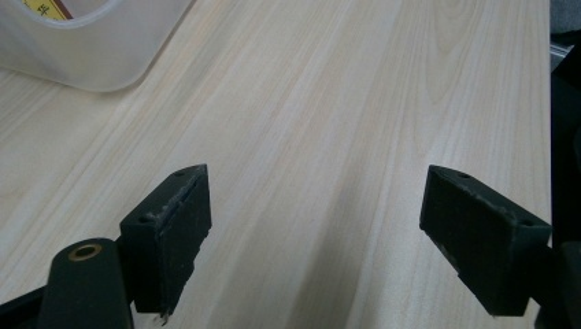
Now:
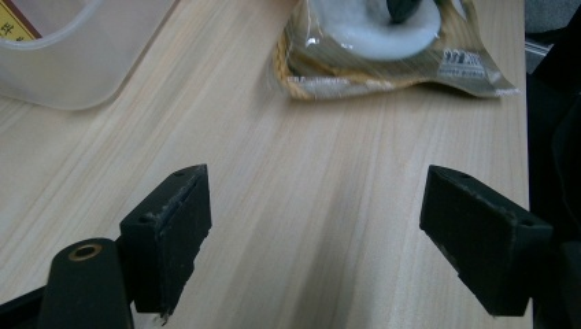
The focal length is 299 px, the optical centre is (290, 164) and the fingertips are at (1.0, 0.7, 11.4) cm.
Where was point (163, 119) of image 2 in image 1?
[187, 104]
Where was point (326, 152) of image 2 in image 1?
[347, 140]
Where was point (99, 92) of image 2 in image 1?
[125, 76]
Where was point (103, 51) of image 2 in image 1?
[132, 34]
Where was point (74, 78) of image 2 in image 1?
[104, 60]
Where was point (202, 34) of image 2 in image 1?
[225, 22]
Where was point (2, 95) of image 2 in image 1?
[33, 75]
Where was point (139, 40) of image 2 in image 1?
[165, 26]
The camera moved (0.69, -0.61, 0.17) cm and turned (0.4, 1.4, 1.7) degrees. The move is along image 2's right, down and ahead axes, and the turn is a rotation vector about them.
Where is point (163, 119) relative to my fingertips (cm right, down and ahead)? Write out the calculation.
Same point in image 1: (187, 104)
Lens distortion: small
With the camera's turn undone = (187, 104) rotated by (-0.4, -1.4, -1.7) degrees = (177, 109)
Shift in x = 177 - 163 = 14 px
Pixels from centre = 177 - 290 = -113 px
Depth = (focal length * move right - pixels from centre * move ahead) / shift = (299 * 0.69 - (-113) * 0.17) / 14 = (206.31 - (-19.21)) / 14 = 225.52 / 14 = 16.1 cm
Right of the camera = (x - centre x) * depth / focal length = (163 - 290) * 16.1 / 299 = -6.8 cm
Down from the camera = (y - centre y) * depth / focal length = (119 - 164) * 16.1 / 299 = -2.4 cm
Offset = (right, down, depth) - fingertips = (-6.8, -2.4, 16.1) - (1.0, 0.7, 11.4) = (-7.8, -3.1, 4.7) cm
Between the fingers? no
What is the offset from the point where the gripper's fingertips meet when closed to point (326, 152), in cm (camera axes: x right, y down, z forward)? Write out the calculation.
Same point in image 1: (347, 140)
Lens distortion: small
With the camera's turn undone = (347, 140) rotated by (-0.4, -1.4, -1.7) degrees = (339, 141)
Shift in x = 339 - 326 = 13 px
Pixels from centre = 339 - 290 = 49 px
Depth = (focal length * move right - pixels from centre * move ahead) / shift = (299 * 0.69 - 49 * 0.17) / 13 = (206.31 - 8.33) / 13 = 197.98 / 13 = 15.2 cm
Right of the camera = (x - centre x) * depth / focal length = (326 - 290) * 15.2 / 299 = 1.8 cm
Down from the camera = (y - centre y) * depth / focal length = (152 - 164) * 15.2 / 299 = -0.6 cm
Offset = (right, down, depth) - fingertips = (1.8, -0.6, 15.2) - (1.0, 0.7, 11.4) = (0.8, -1.3, 3.8) cm
Between the fingers? no
